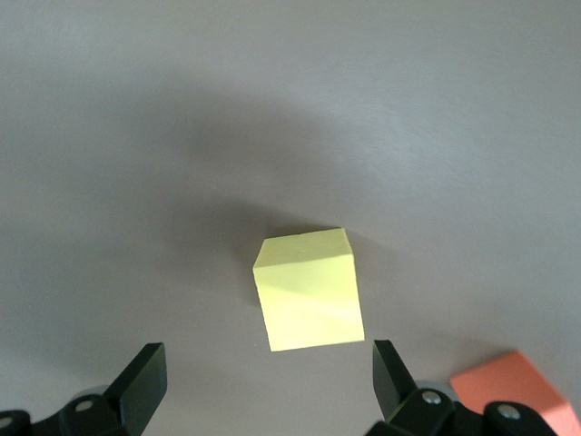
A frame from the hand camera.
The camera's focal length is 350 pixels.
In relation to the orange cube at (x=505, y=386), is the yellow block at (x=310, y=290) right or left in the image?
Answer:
left
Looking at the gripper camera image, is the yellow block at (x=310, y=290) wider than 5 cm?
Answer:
yes
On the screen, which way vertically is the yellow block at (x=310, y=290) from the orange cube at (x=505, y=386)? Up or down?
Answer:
up
